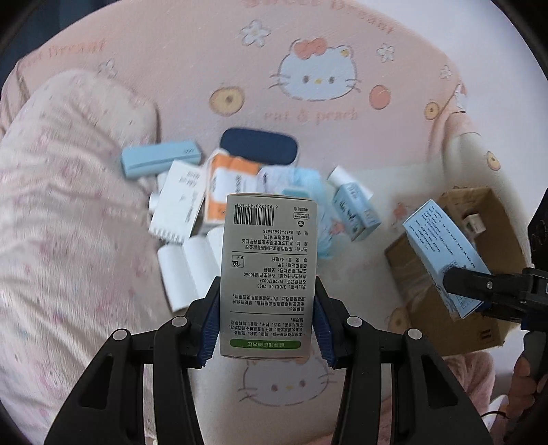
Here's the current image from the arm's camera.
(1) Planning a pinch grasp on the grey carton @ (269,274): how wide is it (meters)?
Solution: 0.049 m.
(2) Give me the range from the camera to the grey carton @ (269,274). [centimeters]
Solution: 10.4 cm.
